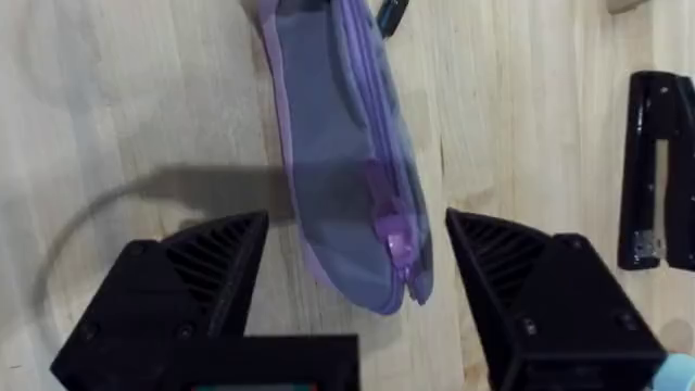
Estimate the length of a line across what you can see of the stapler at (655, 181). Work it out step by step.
Real size ≈ 17.9 cm
Opposite edges: (655, 71), (655, 266)
Size in pixels = 266 - 71 = 195 px
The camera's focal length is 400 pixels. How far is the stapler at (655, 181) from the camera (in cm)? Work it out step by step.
Depth = focal length * real size / size in pixels = 400 * 17.9 / 195 = 36.7 cm
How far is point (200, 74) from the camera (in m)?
0.263
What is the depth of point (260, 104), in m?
0.275
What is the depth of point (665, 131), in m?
0.343
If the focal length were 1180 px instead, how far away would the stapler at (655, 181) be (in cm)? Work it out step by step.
Depth = focal length * real size / size in pixels = 1180 * 17.9 / 195 = 108.3 cm
